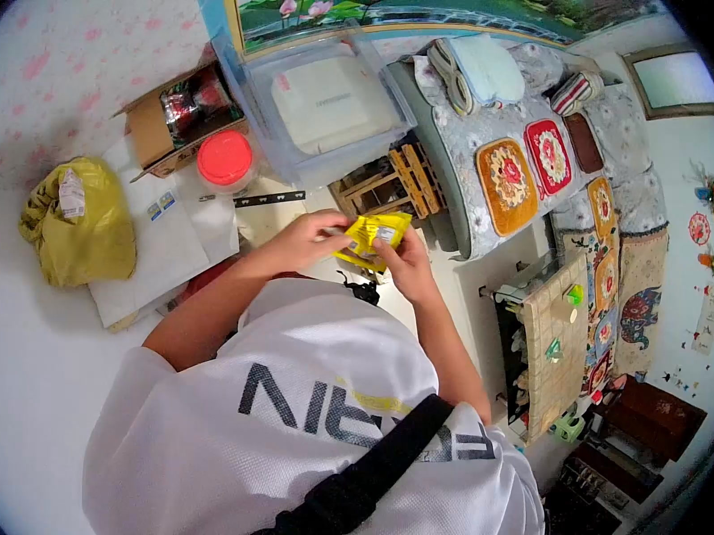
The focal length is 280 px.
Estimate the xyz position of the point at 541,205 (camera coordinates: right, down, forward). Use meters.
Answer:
(0.937, -0.314, 1.140)

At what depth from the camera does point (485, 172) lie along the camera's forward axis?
0.952 metres

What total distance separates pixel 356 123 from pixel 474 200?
1.874 feet

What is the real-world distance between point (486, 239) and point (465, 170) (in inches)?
11.63

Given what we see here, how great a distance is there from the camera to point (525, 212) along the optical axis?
3.524 ft

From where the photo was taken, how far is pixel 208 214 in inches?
25.01

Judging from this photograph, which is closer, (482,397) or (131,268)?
(482,397)

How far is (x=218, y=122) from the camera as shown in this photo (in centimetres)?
54.4

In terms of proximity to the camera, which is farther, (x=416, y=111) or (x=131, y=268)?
(x=416, y=111)

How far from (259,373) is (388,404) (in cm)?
11.2

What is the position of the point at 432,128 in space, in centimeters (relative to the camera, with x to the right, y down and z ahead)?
(29.7, -53.5, 93.6)

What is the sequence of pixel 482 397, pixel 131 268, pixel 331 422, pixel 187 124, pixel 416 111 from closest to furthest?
pixel 331 422
pixel 482 397
pixel 187 124
pixel 131 268
pixel 416 111

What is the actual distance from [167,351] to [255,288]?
0.153 meters

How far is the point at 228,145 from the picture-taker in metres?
0.475

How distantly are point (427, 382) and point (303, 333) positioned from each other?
139 millimetres

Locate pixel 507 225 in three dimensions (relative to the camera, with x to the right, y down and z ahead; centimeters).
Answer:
(63.6, -17.8, 102.8)

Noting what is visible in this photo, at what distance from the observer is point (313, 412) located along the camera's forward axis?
18.0 cm

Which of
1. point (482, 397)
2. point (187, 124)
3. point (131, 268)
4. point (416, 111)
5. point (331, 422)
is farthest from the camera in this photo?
point (416, 111)

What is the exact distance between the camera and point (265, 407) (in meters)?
0.168

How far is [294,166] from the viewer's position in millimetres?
532

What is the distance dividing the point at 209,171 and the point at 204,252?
0.256 metres

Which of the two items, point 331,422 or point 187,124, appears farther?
point 187,124

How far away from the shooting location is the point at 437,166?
103.3 cm
